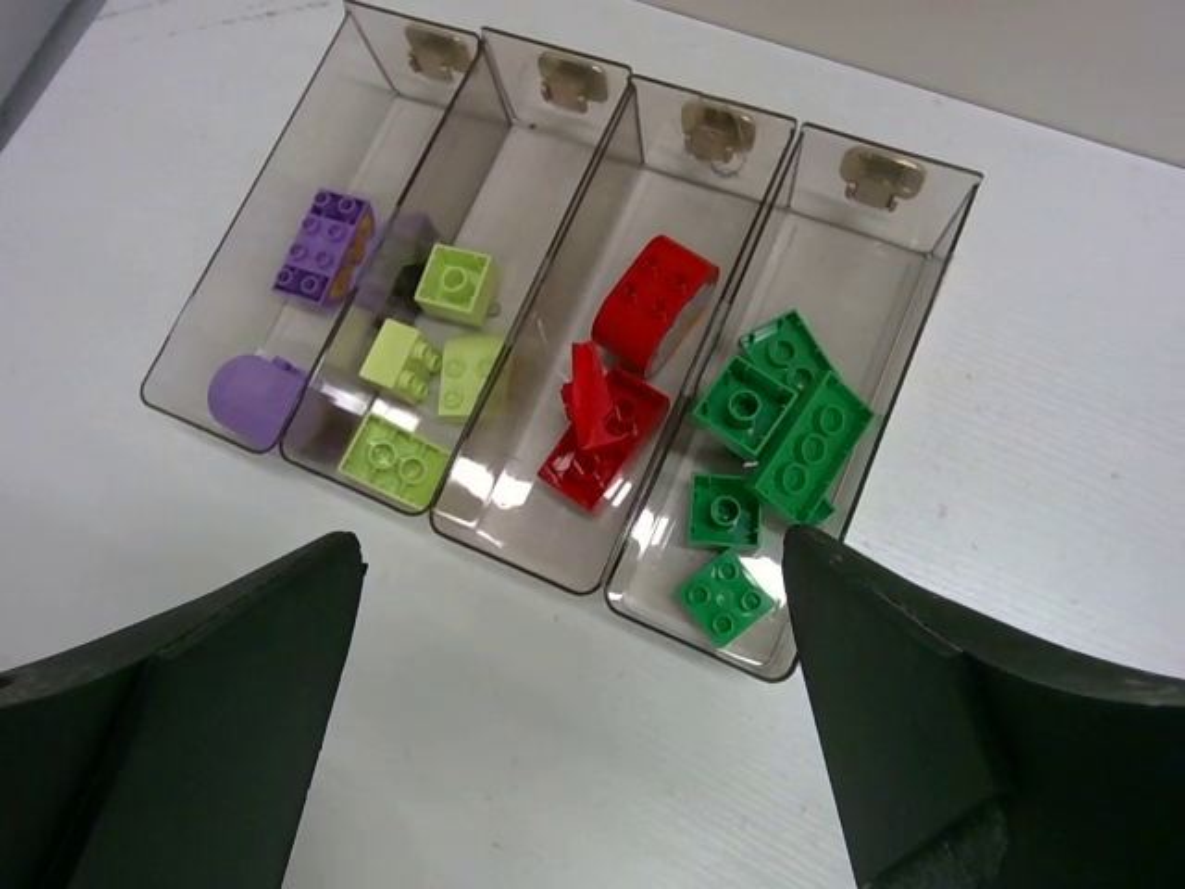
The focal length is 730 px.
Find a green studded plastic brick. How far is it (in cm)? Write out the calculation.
Pixel: (723, 593)
Endpoints: (702, 571), (747, 627)
Size in the image = √((747 - 702)² + (627 - 571)²) = 72 px
Real size ≈ 3.0 cm
Distance = focal length × real size / size in the image = 730 × 3.0 / 72 = 30.4 cm
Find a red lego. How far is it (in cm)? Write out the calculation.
Pixel: (648, 313)
Endpoints: (617, 354), (694, 252)
Size in the image = √((694 - 617)² + (354 - 252)²) = 128 px
Real size ≈ 5.9 cm
Distance = focal length × real size / size in the image = 730 × 5.9 / 128 = 33.6 cm
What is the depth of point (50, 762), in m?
0.06
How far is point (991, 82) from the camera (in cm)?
36.1
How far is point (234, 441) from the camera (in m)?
0.39
